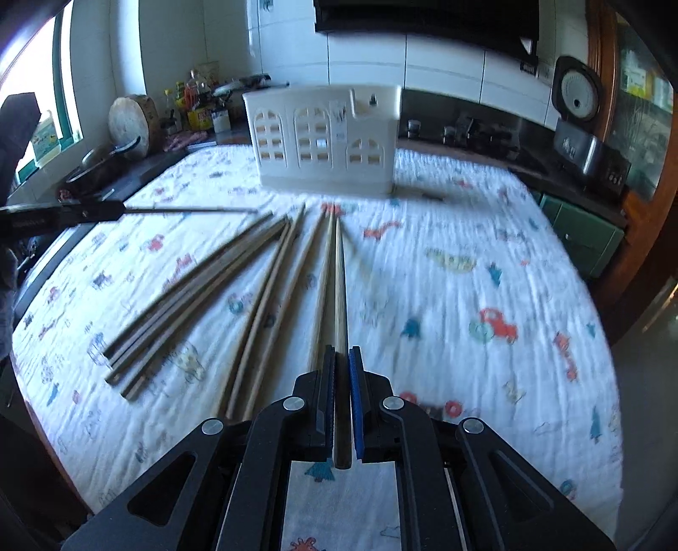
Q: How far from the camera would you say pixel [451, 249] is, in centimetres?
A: Somewhere near 23.9cm.
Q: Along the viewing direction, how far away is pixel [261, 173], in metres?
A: It's roughly 0.326m from the lens.
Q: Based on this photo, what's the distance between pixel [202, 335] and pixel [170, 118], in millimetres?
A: I get 1018mm.
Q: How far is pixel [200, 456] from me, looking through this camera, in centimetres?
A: It's roughly 5.2cm from the lens.
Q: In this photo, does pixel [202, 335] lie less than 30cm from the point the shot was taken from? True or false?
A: true
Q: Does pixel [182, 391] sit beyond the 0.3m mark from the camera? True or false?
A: false
